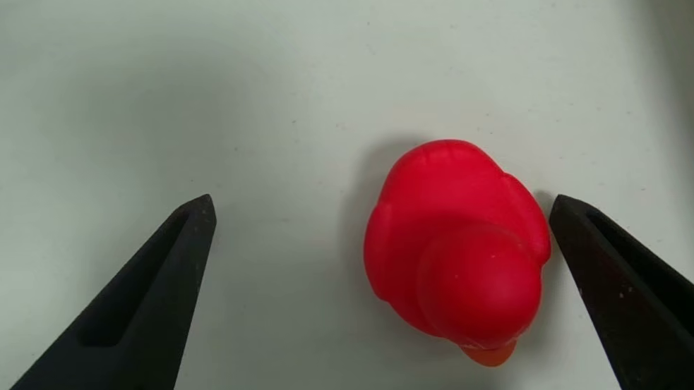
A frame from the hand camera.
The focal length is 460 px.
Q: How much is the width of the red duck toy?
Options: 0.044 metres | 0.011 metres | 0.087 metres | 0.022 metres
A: 0.044 metres
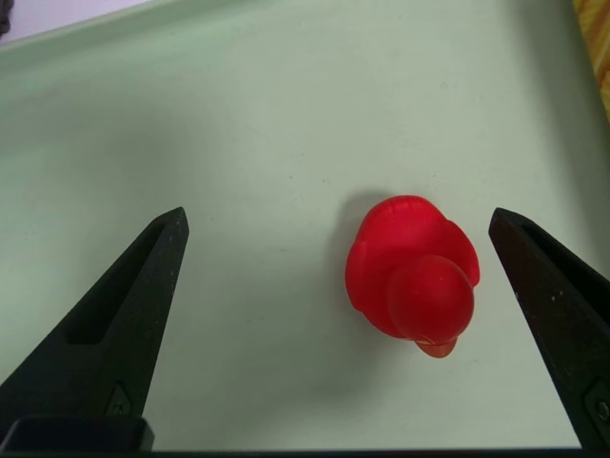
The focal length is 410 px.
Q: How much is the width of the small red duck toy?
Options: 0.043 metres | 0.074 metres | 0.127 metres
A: 0.043 metres
